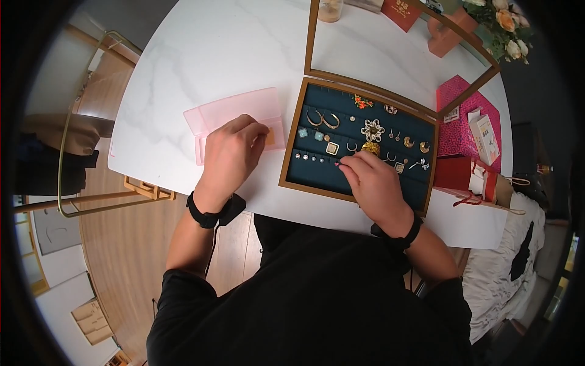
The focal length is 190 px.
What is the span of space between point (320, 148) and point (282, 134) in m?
0.09

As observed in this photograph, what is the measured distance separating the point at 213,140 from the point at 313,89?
243 millimetres

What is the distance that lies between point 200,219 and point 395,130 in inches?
16.84

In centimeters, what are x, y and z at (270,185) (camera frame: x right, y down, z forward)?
(-6.2, -0.8, 40.9)

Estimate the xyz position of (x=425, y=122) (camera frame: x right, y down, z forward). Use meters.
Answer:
(0.310, -0.162, 0.361)

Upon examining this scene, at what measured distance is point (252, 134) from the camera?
25.9cm

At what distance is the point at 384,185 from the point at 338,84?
0.823 ft

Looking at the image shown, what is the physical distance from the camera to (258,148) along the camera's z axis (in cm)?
30.1

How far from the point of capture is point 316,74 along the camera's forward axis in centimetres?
34.4

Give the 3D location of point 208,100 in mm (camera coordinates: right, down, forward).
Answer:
(-224, -219, 386)

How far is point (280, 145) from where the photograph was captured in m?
0.40

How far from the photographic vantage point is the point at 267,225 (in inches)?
19.75

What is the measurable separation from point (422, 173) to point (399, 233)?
185 millimetres

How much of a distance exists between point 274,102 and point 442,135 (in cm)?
40.6

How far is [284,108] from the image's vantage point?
388 mm

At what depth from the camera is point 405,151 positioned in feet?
1.22

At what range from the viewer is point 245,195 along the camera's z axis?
405 millimetres

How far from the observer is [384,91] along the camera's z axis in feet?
1.17
